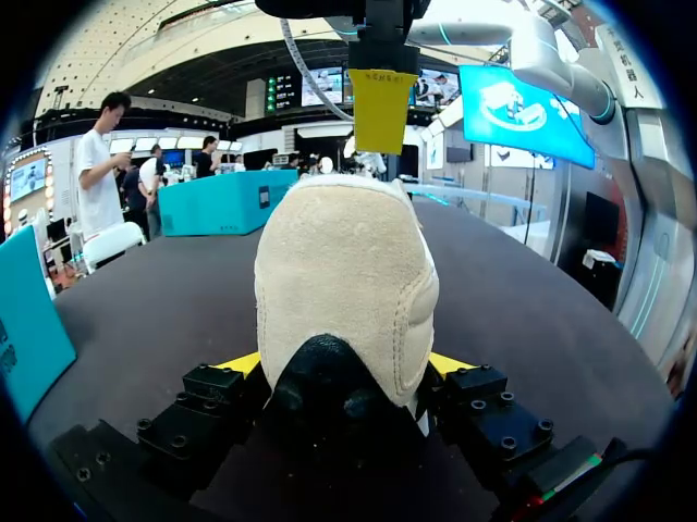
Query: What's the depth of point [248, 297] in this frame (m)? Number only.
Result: 0.232
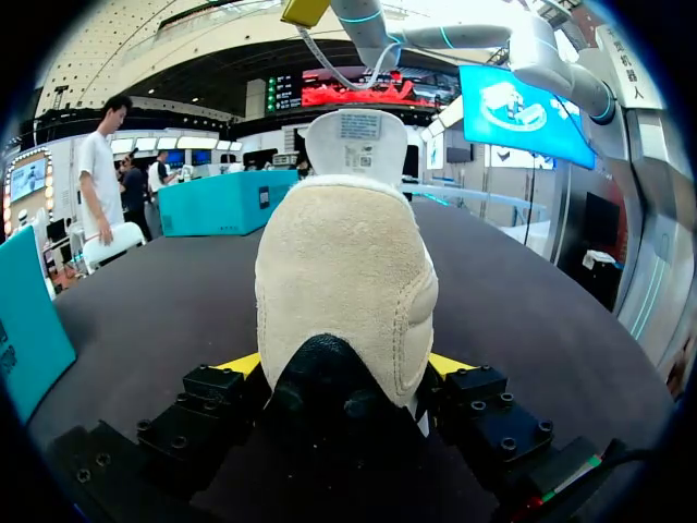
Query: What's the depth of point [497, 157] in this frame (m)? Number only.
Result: 3.412
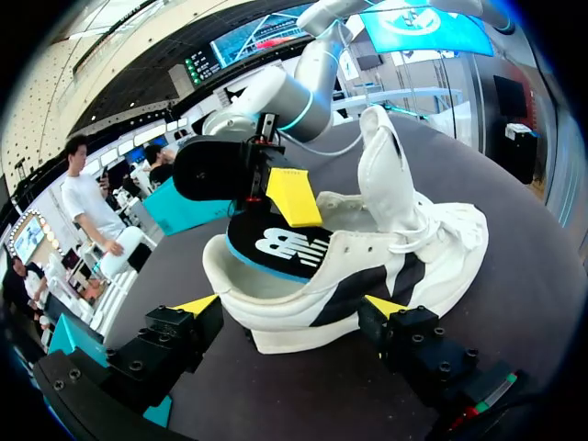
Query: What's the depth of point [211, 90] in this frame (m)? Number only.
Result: 5.590
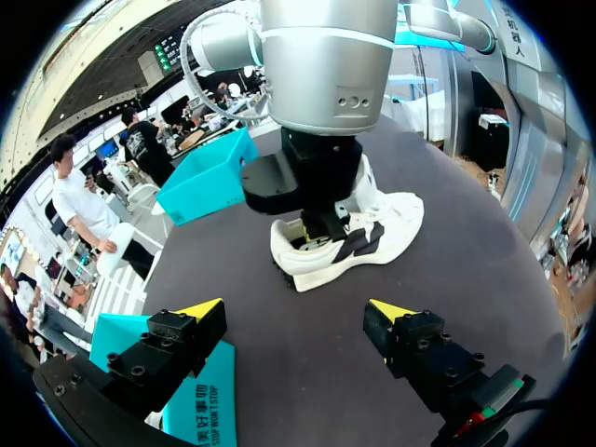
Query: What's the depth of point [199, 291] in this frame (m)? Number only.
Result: 0.389
